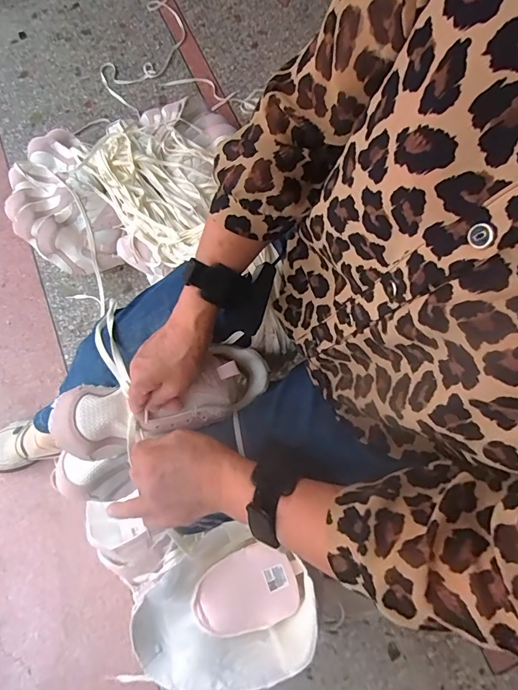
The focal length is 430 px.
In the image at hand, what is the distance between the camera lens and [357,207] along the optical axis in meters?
0.272

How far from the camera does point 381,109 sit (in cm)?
24.5

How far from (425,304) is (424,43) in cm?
14.0

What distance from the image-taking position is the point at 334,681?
860 mm

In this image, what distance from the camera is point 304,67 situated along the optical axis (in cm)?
30.0

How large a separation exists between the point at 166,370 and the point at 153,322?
0.112 metres

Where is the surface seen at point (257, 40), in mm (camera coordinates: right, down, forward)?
(-6, -957, 1209)

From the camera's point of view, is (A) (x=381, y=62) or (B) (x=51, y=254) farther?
(B) (x=51, y=254)

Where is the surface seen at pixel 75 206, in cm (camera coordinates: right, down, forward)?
(-39.6, -30.2, 84.0)

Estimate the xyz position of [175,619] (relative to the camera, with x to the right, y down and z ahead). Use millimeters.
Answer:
(-105, 317, 547)

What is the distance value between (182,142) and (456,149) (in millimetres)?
815

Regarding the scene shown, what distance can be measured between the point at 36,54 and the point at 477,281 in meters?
1.572

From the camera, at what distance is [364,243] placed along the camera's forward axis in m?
0.287

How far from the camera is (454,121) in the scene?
7.85 inches

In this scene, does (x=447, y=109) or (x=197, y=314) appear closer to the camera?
(x=447, y=109)

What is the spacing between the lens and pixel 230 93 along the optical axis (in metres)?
1.119

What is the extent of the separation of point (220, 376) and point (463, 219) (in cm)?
32.6

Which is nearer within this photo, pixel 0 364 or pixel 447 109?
pixel 447 109

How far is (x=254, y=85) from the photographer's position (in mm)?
1135

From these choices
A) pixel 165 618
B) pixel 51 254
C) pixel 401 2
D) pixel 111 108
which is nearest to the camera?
pixel 401 2

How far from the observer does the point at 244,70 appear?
3.811 feet

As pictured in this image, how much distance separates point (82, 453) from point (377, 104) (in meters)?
0.425

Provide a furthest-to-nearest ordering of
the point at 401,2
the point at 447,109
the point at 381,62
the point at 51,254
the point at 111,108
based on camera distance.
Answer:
the point at 111,108, the point at 51,254, the point at 381,62, the point at 401,2, the point at 447,109
